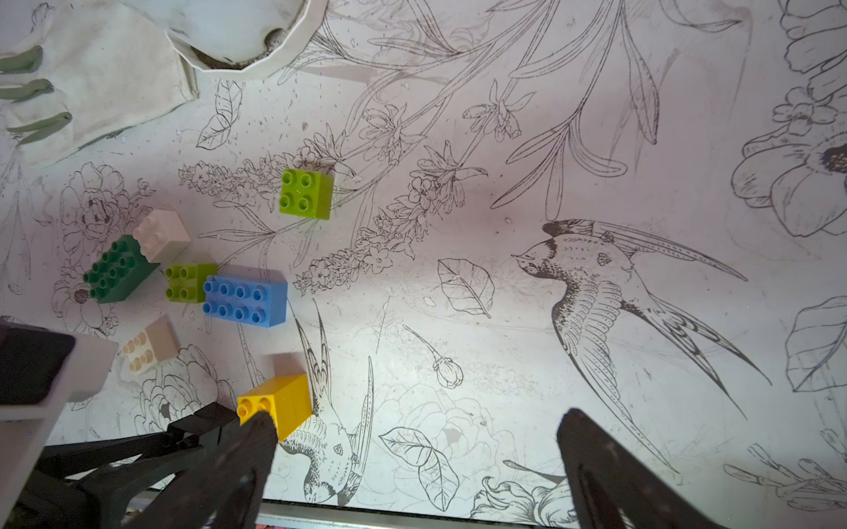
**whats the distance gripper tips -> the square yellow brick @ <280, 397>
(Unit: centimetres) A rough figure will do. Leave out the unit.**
16

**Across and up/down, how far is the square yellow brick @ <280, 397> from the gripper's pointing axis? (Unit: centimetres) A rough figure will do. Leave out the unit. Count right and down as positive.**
[-10, 9]

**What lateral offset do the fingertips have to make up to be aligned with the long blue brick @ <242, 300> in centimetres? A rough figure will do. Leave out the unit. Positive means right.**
-14

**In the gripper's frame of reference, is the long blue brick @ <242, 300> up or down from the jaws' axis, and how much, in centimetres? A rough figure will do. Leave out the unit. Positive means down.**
4

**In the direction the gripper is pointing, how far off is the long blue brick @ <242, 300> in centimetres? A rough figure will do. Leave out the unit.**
13

